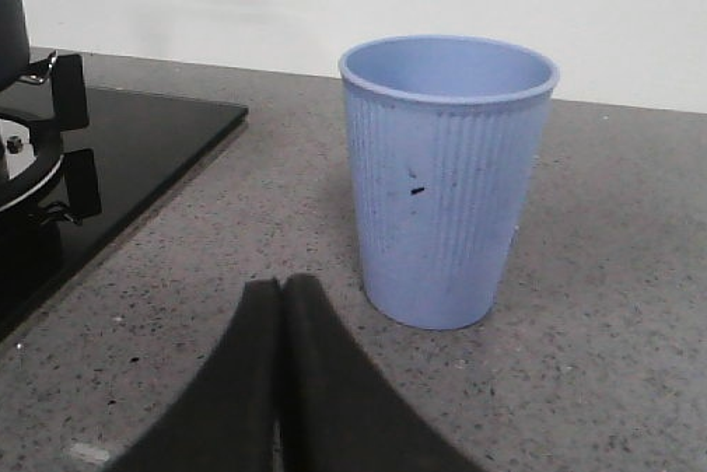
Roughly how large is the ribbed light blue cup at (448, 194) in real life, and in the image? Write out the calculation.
Physical span: about 12.5 cm
Endpoints: (448, 37), (448, 328)
Apparent span = 328 - 37 = 291 px
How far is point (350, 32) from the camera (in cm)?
57.1
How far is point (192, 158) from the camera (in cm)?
43.6
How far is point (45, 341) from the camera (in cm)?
28.5
